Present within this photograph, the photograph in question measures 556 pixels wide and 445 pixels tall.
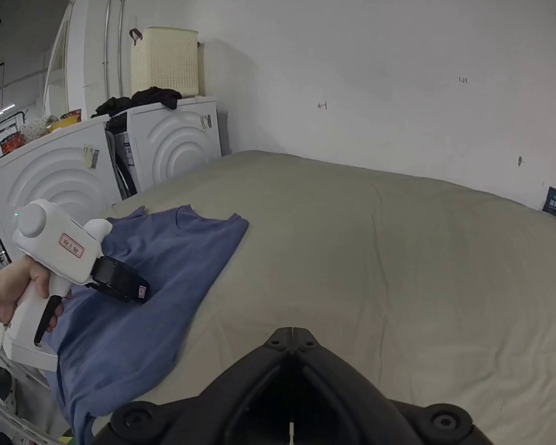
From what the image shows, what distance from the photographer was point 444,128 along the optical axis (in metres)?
0.722

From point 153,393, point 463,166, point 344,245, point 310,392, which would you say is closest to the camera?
point 310,392

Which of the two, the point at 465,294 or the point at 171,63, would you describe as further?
the point at 171,63

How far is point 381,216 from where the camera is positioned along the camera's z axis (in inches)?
19.37

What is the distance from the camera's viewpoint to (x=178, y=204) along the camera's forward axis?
0.624 m

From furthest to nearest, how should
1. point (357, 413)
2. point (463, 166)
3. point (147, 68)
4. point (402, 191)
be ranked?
point (147, 68), point (463, 166), point (402, 191), point (357, 413)

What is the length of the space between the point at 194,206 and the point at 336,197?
39.2cm

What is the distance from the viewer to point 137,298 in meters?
0.279

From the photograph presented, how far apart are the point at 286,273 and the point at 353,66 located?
3.205 ft

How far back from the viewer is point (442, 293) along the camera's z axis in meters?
0.266

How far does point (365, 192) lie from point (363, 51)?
0.704 metres

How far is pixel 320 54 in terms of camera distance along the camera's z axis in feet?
2.846

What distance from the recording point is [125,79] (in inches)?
49.64

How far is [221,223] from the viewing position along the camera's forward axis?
49.0 centimetres

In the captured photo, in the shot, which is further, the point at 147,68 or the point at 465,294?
the point at 147,68

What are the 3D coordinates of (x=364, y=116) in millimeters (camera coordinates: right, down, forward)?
(389, -492, 900)

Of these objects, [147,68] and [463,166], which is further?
[147,68]

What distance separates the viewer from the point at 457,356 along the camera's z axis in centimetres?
17.4

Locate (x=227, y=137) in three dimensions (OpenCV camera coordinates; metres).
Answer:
(-0.334, -0.553, 1.380)

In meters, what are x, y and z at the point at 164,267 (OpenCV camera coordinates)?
(-0.208, 0.079, 0.370)

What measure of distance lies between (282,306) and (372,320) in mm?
120

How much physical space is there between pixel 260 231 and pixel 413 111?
85.0 centimetres

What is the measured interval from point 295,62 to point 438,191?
902 millimetres
